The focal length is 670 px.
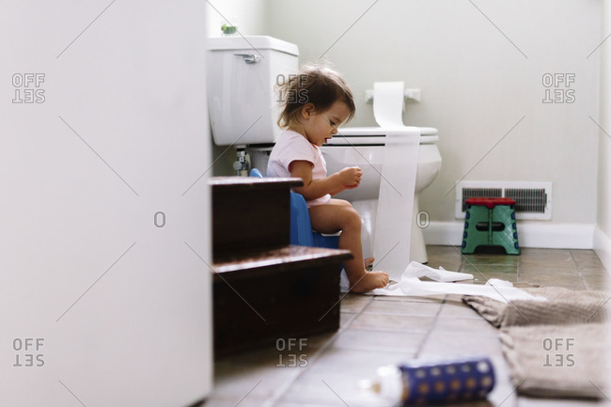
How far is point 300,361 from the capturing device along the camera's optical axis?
3.94 ft

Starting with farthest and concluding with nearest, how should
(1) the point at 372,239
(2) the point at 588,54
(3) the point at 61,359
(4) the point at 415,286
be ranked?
(2) the point at 588,54, (1) the point at 372,239, (4) the point at 415,286, (3) the point at 61,359

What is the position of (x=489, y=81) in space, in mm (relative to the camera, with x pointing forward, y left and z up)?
(2707, -738, 491)

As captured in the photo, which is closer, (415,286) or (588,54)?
(415,286)

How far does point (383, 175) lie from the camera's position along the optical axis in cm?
214

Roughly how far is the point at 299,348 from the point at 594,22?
1.98 metres

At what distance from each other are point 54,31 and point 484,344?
36.9 inches

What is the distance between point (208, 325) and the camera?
103 centimetres

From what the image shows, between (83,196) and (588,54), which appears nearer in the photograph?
(83,196)

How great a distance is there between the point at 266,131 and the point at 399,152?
442 millimetres

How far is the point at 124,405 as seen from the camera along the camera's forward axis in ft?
3.04

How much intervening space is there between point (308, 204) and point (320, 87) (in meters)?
0.32

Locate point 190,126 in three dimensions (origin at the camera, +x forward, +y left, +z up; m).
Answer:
(0.99, 0.17, 0.11)

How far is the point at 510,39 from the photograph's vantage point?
2674 millimetres

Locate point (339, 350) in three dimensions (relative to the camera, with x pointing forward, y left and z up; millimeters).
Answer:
(1271, -65, -277)

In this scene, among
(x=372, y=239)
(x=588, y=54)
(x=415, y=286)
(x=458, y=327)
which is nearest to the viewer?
(x=458, y=327)

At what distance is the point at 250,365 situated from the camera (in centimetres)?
119

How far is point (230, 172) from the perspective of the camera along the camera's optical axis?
8.18ft

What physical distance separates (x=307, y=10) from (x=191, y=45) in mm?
1976

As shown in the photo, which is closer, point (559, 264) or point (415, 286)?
point (415, 286)

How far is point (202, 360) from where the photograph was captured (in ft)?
3.34

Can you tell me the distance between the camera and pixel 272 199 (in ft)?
4.70

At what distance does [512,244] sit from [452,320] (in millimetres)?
1111
